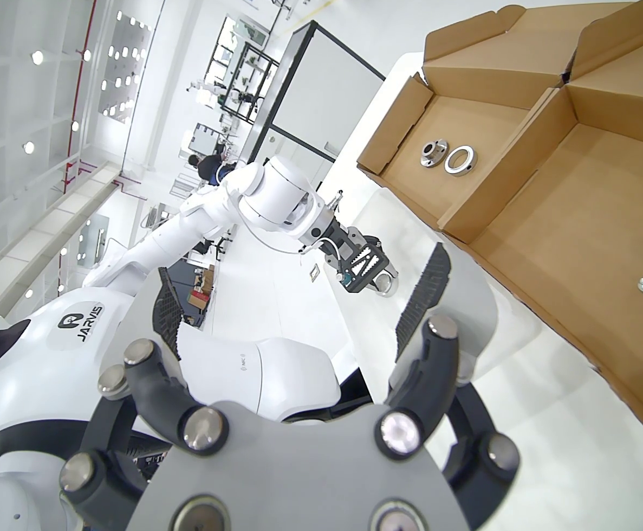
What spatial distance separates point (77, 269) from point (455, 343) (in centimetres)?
729.4

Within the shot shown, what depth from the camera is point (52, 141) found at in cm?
407.1

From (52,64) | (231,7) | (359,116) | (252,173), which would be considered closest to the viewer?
(252,173)

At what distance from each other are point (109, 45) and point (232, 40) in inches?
91.54

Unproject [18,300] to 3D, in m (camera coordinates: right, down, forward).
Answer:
(-4.826, 0.568, 3.574)

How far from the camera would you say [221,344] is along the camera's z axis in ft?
1.754

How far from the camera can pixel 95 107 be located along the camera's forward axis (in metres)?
4.682

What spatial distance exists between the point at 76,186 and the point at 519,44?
704.7cm

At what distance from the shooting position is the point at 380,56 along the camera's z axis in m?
2.323

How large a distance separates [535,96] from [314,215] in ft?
1.150

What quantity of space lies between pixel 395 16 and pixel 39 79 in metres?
5.227

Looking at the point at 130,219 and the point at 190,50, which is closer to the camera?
the point at 190,50

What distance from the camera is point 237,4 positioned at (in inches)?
175.84

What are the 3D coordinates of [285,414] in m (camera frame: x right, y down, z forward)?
(-0.075, 0.289, 0.508)

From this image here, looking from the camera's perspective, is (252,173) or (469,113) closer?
(252,173)

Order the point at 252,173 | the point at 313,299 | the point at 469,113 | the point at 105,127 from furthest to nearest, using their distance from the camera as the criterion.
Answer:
1. the point at 105,127
2. the point at 313,299
3. the point at 469,113
4. the point at 252,173

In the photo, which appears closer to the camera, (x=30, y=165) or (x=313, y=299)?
(x=313, y=299)

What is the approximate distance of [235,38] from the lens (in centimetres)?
473.3

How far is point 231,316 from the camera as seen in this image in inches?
149.92

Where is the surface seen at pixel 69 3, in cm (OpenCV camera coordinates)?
(-388.2, -405.9, 310.9)

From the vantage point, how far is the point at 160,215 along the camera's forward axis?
5516 millimetres

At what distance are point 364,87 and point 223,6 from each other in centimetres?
589.3

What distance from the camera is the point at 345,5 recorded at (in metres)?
3.368
